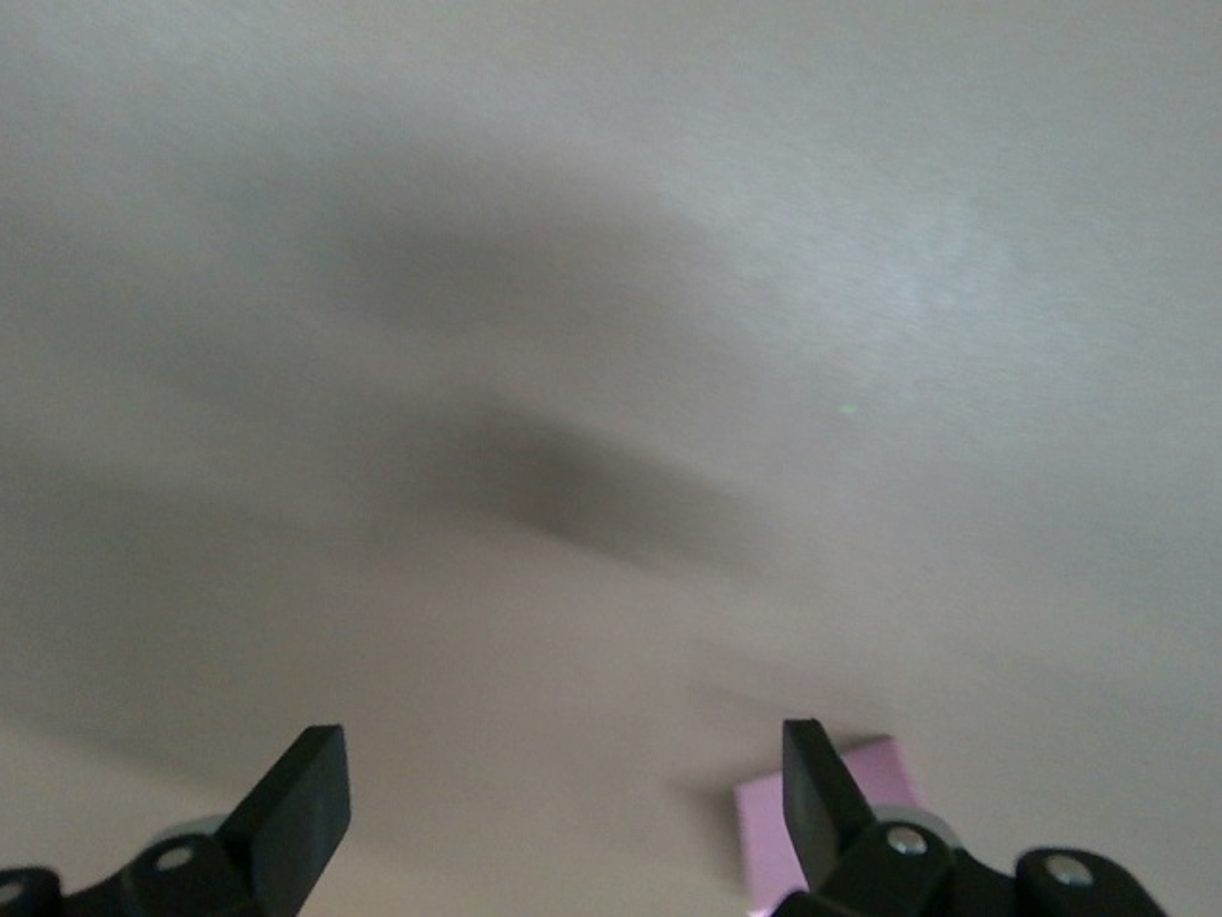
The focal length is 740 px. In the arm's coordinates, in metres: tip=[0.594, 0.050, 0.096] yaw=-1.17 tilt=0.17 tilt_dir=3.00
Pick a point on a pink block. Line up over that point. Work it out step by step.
Pink block: at (766, 841)
Spot straight below the gripper: (606, 559)
Gap right in the picture ≈ 0.056 m
Gap up in the picture ≈ -0.095 m
Picture right, in the arm's axes = (cos(yaw), sin(yaw)) = (cos(-1.17), sin(-1.17)) = (0.390, -0.921)
Picture up, in the arm's axes = (-sin(yaw), cos(yaw)) = (0.921, 0.390)
Move = gap right · picture right + gap up · picture up = 0.056 · (0.390, -0.921) + (-0.095) · (0.921, 0.390) = (-0.066, -0.089) m
Target = tip + move = (0.594, 0.050) + (-0.066, -0.089) = (0.528, -0.039) m
Length of the move = √((-0.066)² + (-0.089)²) = 0.111 m
Already lined up (within 0.02 m)? 0.111 ≥ 0.02, so no
